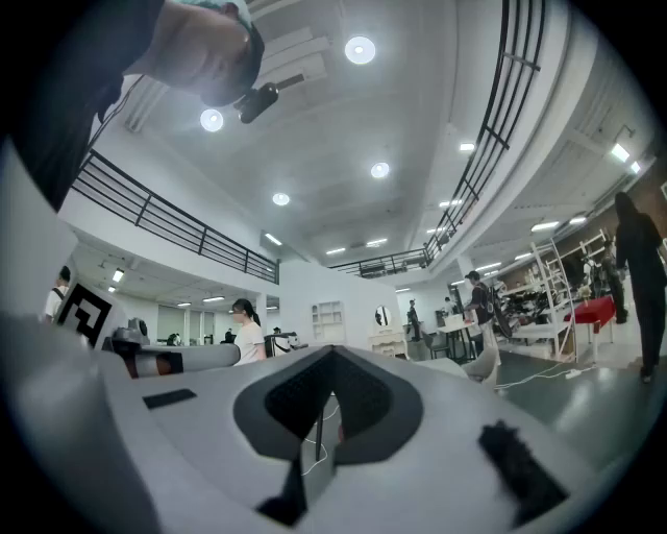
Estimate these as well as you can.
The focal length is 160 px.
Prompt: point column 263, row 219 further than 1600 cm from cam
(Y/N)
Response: N

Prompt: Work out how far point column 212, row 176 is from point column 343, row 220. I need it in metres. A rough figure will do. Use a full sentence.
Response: Measured in 3D, the distance from point column 212, row 176 to point column 343, row 220 is 6.00 m.

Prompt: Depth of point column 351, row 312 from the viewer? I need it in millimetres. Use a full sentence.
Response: The estimated depth of point column 351, row 312 from the camera is 4897 mm.

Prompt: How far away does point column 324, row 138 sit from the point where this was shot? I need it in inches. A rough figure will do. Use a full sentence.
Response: Seen from the camera, point column 324, row 138 lies at a depth of 158 in.

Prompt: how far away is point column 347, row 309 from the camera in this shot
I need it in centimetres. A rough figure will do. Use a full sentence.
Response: The camera is separated from point column 347, row 309 by 495 cm.

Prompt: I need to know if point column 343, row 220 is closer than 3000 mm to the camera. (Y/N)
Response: N

